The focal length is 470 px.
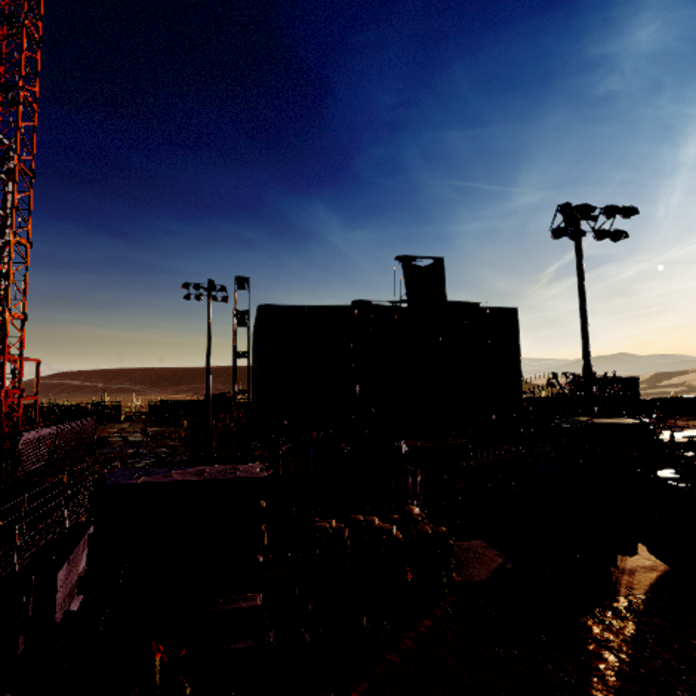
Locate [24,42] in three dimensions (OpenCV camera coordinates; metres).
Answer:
(-21.60, -20.38, 29.68)

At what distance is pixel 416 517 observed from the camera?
14281mm

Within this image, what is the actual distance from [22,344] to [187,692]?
30.0 m

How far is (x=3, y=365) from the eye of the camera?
28.3 meters

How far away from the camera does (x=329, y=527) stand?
1380 centimetres

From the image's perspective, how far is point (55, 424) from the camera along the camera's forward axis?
3619 cm

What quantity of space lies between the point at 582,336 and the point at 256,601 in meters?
13.4

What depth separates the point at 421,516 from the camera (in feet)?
47.9

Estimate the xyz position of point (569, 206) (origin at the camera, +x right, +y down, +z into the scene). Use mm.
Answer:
(7382, -4764, 16076)

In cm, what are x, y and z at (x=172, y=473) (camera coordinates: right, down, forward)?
(-470, 332, 1256)

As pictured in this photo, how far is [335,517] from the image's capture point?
27294 mm

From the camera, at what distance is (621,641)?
33.9 ft

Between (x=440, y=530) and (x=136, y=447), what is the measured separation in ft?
107

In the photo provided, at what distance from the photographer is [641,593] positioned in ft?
41.0

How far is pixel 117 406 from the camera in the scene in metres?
61.7

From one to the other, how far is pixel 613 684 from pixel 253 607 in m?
6.80
